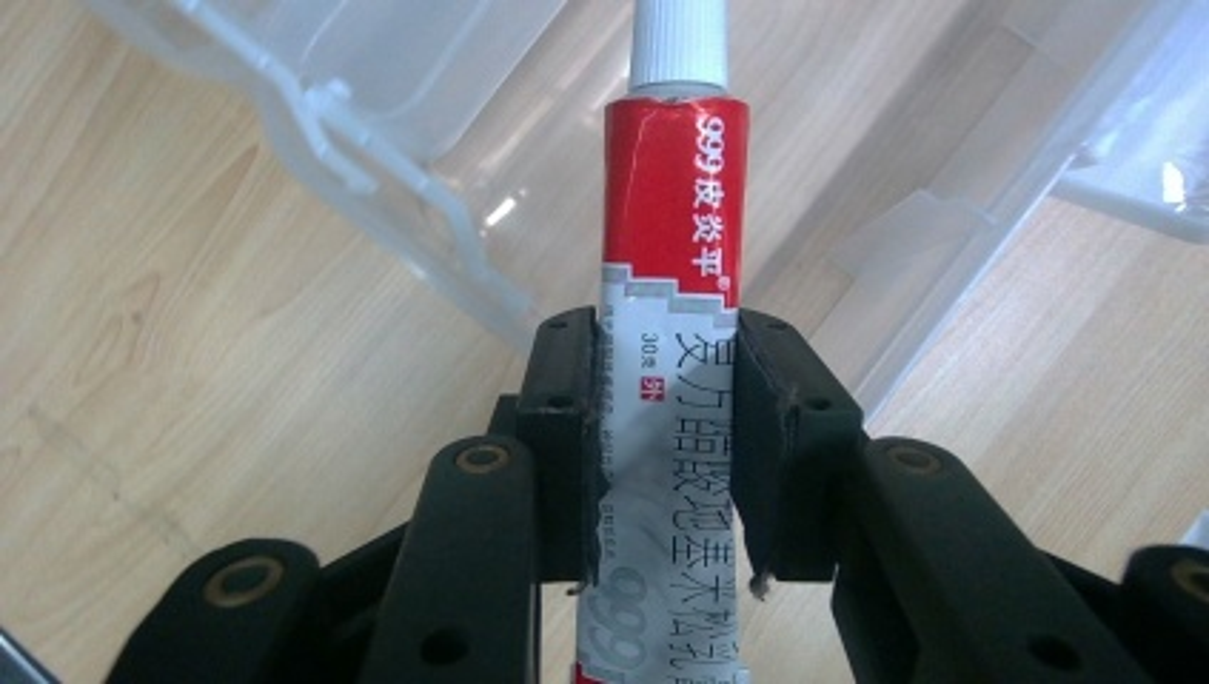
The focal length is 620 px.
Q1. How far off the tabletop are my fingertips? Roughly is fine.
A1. 14 centimeters

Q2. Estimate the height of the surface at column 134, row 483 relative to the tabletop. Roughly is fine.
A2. 0 centimeters

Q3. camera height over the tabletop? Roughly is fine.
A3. 26 centimeters

